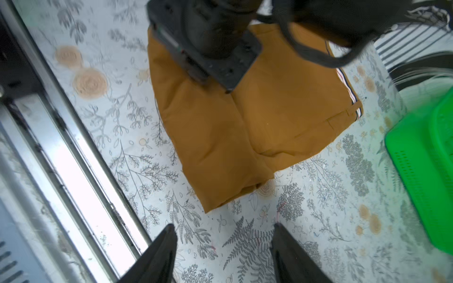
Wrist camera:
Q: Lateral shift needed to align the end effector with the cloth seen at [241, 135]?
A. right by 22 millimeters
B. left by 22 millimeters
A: A
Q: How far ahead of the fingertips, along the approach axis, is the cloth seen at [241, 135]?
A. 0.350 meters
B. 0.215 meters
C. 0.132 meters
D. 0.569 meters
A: C
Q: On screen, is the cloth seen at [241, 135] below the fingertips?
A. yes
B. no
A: B
